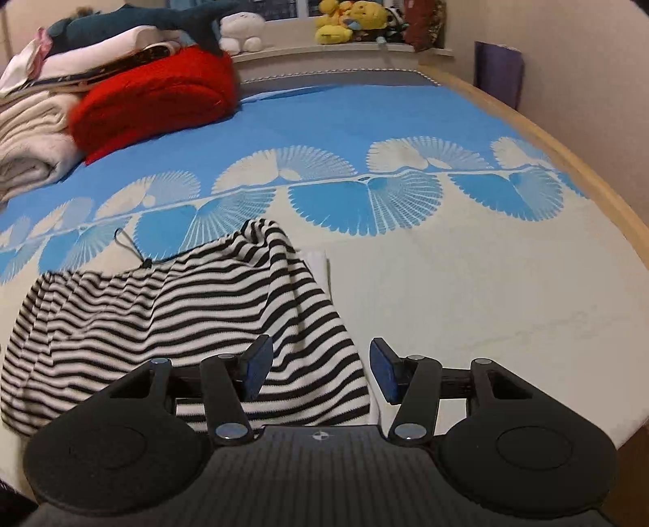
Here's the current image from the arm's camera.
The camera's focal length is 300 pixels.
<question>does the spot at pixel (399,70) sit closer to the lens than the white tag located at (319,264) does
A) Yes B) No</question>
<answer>B)</answer>
